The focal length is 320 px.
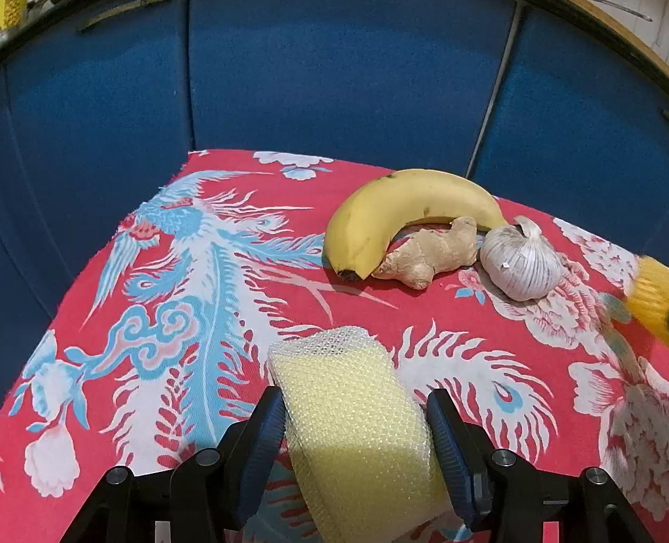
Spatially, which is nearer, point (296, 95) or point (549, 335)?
point (549, 335)

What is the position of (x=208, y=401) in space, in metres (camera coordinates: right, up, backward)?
(-0.054, -0.053, -0.122)

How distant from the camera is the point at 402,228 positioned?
207mm

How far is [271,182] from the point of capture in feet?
0.839

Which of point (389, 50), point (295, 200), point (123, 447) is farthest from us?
point (389, 50)

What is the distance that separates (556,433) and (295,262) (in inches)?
6.64

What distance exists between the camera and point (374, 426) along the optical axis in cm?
10.1

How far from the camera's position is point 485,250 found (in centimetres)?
18.1

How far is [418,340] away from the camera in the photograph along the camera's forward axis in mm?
153

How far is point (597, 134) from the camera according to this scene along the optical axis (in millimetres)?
331

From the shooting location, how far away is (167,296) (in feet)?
0.528

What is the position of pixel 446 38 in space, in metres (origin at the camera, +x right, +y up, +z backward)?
(0.120, 0.276, -0.289)

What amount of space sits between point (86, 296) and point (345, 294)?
0.159 m

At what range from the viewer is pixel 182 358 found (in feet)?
0.443

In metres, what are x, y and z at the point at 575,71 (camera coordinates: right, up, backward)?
(0.303, 0.280, -0.278)

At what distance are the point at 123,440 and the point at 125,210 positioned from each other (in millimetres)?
469

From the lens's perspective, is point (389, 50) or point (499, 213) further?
point (389, 50)

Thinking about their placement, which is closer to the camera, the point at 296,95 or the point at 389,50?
the point at 389,50

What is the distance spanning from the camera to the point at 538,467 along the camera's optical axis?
10.4cm

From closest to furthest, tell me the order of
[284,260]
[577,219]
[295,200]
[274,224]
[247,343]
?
[247,343]
[284,260]
[274,224]
[295,200]
[577,219]

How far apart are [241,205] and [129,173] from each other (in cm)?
31.9

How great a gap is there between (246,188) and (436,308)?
171mm
